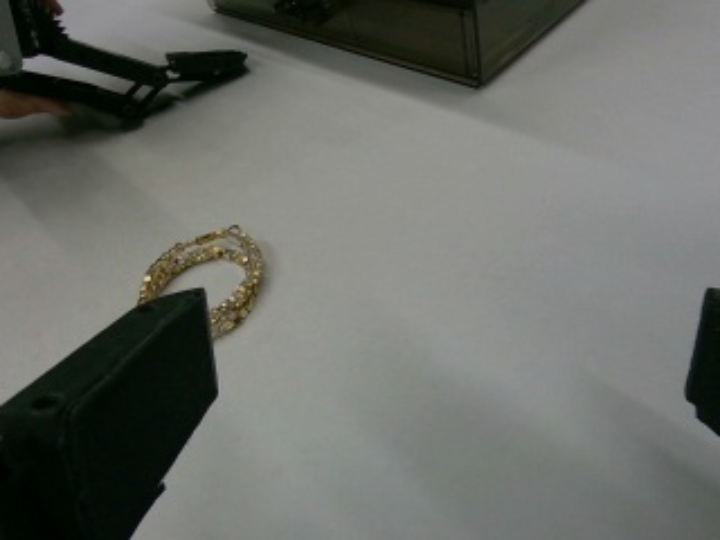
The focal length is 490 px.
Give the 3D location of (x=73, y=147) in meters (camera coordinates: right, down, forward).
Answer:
(-0.152, -0.065, 0.273)

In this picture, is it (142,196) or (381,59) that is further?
(381,59)

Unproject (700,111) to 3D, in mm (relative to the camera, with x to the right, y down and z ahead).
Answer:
(125, -58, 167)

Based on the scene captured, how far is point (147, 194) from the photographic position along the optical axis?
0.226 m

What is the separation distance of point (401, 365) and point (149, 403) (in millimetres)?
77

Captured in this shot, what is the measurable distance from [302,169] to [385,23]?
0.084 metres

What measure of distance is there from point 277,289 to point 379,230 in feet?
0.132

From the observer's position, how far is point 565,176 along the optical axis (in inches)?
6.50

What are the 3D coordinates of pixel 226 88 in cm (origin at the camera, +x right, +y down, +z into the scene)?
(-7.2, -9.9, 27.3)

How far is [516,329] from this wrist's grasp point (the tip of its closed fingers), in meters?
0.035

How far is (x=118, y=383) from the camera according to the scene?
0.216ft

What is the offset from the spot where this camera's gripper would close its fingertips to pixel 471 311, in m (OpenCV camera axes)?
(0.014, 0.006, 0.030)

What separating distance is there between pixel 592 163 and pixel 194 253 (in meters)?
0.148

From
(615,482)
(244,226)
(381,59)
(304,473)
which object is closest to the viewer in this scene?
(615,482)

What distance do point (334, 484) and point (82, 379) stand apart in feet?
0.247

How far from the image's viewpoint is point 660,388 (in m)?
0.113

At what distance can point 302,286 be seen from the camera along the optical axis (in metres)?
0.166

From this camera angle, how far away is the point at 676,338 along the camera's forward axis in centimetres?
11.9

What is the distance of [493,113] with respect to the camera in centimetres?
19.8

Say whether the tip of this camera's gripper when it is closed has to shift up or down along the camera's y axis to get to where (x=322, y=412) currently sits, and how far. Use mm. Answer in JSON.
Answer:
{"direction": "down", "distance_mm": 33}

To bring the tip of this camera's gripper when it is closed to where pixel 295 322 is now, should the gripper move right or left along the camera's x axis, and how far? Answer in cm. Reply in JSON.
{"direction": "left", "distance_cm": 3.9}

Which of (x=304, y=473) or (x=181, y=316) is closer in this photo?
(x=181, y=316)

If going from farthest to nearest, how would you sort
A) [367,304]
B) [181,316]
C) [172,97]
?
[172,97] → [367,304] → [181,316]

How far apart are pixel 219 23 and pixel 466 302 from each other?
0.945 feet

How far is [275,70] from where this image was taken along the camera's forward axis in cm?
27.1

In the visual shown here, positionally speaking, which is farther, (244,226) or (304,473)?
(244,226)

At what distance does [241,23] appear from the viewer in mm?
325
